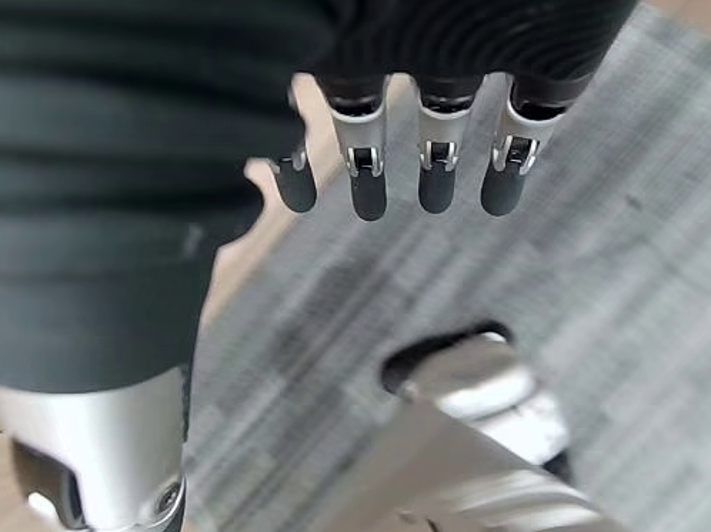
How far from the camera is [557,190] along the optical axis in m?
0.620

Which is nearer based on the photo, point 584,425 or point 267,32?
point 267,32

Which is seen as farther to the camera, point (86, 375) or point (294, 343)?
point (294, 343)

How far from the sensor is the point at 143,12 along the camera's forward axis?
0.153 ft

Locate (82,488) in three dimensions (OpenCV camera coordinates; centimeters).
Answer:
(-4.4, 3.6, 6.9)

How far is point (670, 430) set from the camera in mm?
570

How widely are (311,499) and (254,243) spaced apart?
1.223 ft

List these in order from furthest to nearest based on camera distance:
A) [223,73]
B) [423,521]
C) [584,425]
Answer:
[584,425], [423,521], [223,73]

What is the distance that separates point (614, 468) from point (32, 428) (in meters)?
0.682

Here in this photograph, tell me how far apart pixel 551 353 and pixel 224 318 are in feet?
1.508

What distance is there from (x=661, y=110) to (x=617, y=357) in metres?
0.323

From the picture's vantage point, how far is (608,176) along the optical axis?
0.614 meters

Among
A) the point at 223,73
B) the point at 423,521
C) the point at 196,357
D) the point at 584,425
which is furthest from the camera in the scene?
the point at 196,357

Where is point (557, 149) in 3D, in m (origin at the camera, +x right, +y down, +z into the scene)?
(0.267, -0.153, 0.625)

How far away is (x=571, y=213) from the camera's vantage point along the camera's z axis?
24.20 inches

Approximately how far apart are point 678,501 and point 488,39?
2.318 feet

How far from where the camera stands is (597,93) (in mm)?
627

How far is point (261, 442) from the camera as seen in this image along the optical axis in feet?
2.077

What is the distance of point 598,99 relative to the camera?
627 mm

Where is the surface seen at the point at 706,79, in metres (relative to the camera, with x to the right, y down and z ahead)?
(0.447, -0.236, 0.612)

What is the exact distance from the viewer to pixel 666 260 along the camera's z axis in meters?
0.593

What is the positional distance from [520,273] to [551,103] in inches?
20.41

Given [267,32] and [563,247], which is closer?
[267,32]
